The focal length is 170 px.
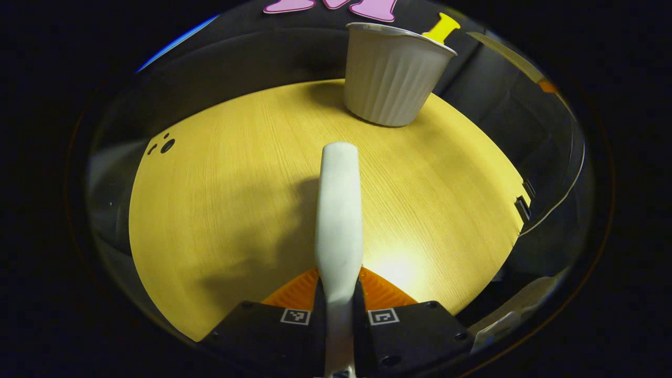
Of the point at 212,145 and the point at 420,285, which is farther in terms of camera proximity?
the point at 212,145

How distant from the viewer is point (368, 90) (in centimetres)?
21.8

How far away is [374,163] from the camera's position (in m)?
0.232

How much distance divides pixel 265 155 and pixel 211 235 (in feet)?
0.484

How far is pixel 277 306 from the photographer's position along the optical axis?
2.90 inches

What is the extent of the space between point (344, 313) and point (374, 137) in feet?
0.879

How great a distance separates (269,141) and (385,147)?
184 millimetres

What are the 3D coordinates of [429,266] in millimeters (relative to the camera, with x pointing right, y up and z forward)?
(118, -106, 167)

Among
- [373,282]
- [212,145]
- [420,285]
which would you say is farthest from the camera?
[212,145]

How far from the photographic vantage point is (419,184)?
0.732ft

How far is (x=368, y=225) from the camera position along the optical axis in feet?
0.620

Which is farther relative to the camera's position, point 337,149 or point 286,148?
point 286,148

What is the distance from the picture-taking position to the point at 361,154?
23.9 cm

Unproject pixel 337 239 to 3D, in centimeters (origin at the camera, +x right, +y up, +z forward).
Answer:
(0.2, -3.4, 10.3)

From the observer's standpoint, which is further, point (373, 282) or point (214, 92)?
point (214, 92)

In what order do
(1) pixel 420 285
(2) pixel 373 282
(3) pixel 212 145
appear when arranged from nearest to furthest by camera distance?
1. (2) pixel 373 282
2. (1) pixel 420 285
3. (3) pixel 212 145

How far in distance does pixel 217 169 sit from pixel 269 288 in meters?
0.199

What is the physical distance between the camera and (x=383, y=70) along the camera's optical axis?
0.167 metres

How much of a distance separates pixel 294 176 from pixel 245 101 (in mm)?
282

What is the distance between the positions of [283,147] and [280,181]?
2.66 inches

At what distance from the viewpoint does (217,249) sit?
15.5cm

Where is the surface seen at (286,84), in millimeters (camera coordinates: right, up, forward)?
(-124, 314, 334)

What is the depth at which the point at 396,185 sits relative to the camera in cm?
21.8
